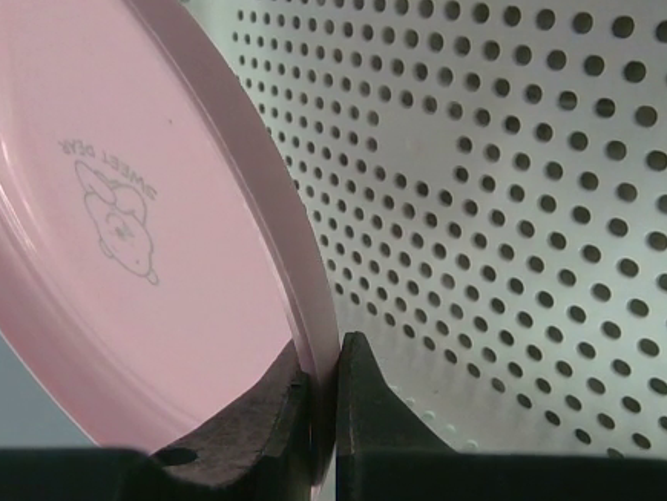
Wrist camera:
Operator: Which is at a greater distance from the camera, the spot at [295, 233] or the spot at [637, 112]?
Robot: Of the pair the spot at [295, 233] and the spot at [637, 112], the one farther out is the spot at [637, 112].
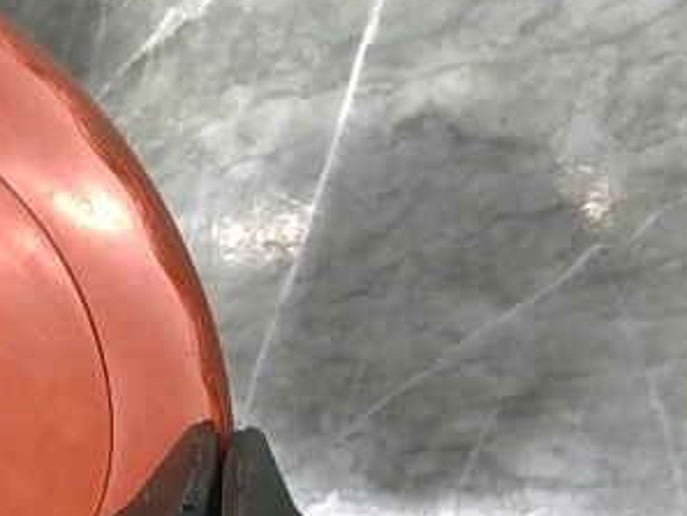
Operator: Which is at a greater distance from the camera, the spot at [331, 225] or the spot at [602, 348]?
Robot: Of the pair the spot at [331, 225] and the spot at [602, 348], the one farther out is the spot at [331, 225].
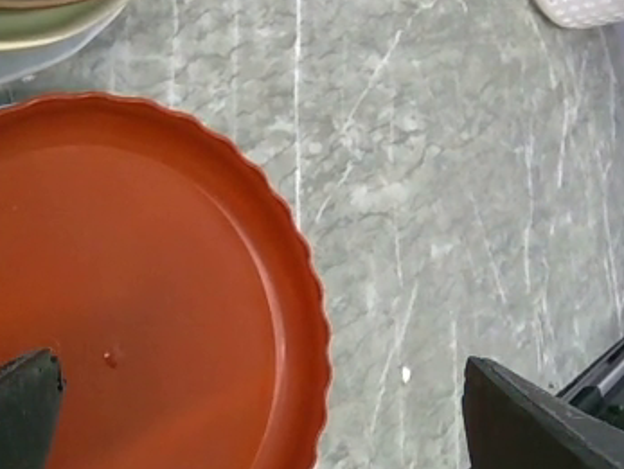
Operator: Which is at a greater distance from the camera, the spot at [344, 320] or the spot at [209, 468]?
Robot: Of the pair the spot at [344, 320] and the spot at [209, 468], the one farther out is the spot at [344, 320].
